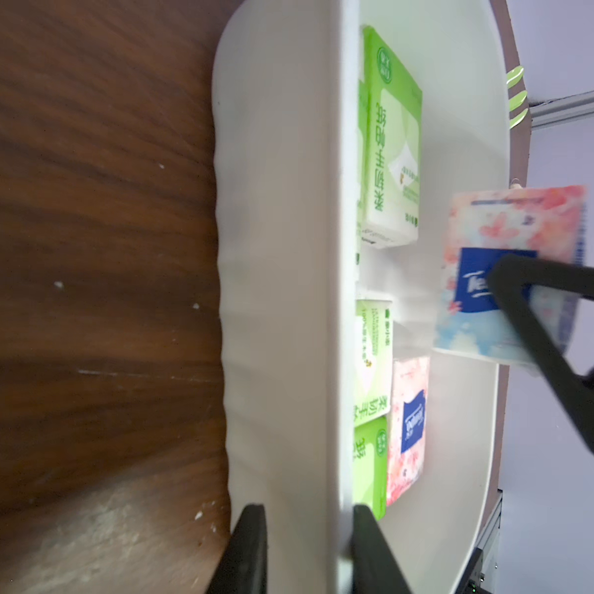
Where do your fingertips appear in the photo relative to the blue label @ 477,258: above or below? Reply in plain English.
In the photo, the fingertips are below the blue label @ 477,258.
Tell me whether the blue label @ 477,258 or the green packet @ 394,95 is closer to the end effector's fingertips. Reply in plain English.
Go with the blue label.
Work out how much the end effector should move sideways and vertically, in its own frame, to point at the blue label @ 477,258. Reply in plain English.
Shift 8.0 cm to the right and 3.8 cm up.
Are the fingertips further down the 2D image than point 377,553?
No.
